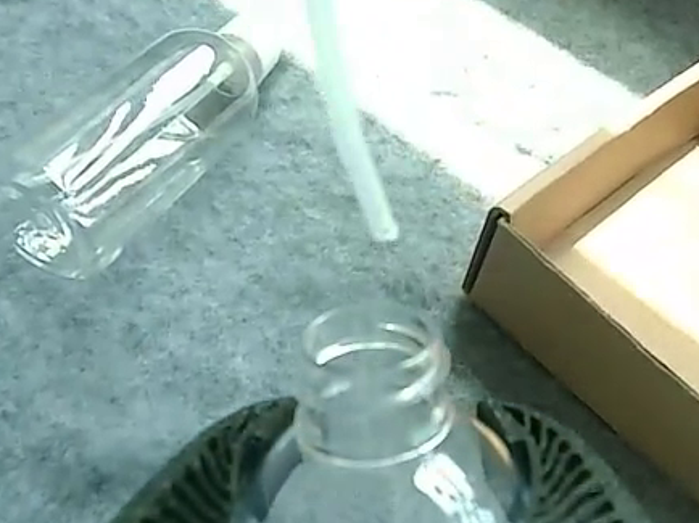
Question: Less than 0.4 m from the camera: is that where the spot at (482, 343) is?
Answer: Yes.

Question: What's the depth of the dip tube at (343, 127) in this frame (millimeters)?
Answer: Its depth is about 282 mm.

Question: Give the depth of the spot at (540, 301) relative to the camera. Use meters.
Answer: The depth is 0.203 m.

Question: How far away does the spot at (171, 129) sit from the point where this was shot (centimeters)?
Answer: It's roughly 24.2 cm from the lens.

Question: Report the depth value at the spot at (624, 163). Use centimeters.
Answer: About 25.7 cm.

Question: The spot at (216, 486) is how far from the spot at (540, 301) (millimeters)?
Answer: Close to 127 mm.

